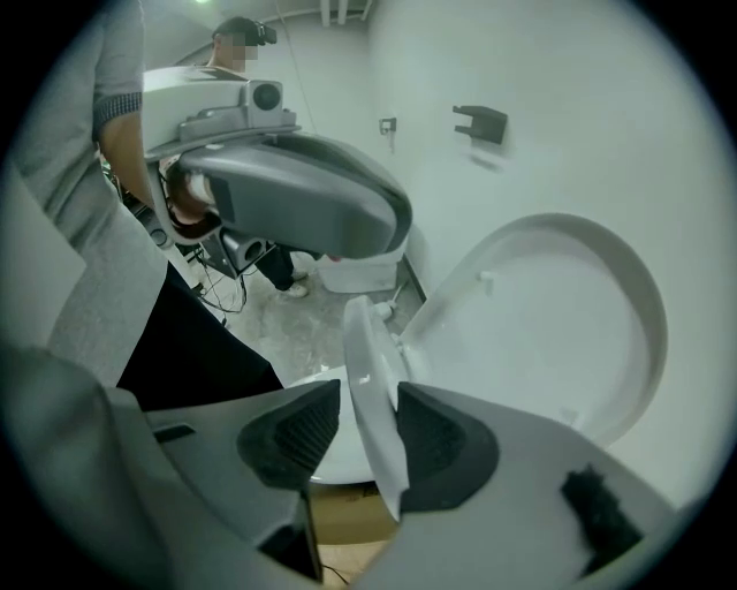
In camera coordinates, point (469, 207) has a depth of 58 cm.
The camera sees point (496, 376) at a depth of 26 cm.
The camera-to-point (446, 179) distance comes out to 67 cm.
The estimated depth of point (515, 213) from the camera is 39 cm.
